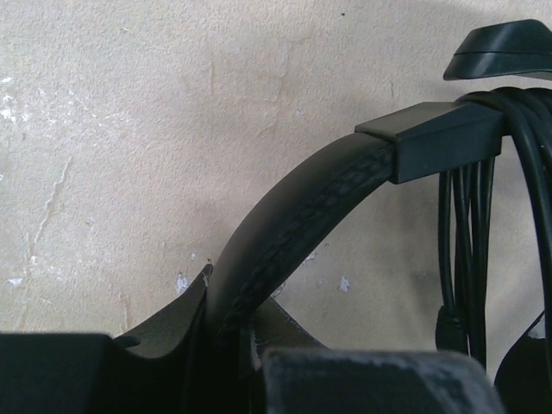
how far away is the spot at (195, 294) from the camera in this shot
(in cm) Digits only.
11.1
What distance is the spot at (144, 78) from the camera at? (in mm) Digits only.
135
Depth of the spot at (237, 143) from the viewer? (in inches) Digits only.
5.8
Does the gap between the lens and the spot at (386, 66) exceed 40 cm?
no
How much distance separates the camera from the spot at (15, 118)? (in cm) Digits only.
12.8
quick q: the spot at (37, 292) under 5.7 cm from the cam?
no
